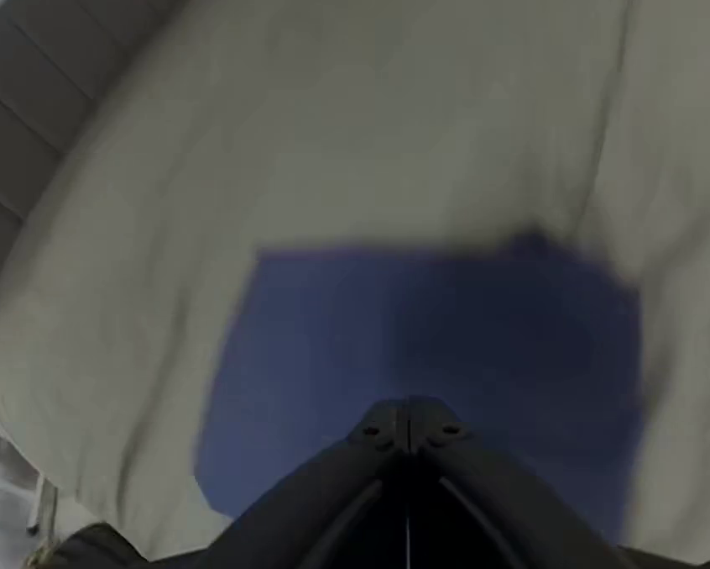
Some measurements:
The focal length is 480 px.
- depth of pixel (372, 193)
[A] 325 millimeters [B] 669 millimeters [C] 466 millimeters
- A
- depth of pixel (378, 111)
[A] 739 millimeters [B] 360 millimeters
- B
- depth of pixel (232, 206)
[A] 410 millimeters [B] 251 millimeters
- A
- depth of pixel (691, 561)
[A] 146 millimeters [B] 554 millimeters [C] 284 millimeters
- A
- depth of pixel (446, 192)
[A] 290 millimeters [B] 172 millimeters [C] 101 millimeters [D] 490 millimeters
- A
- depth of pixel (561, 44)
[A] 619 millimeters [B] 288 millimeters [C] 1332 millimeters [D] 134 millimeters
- B
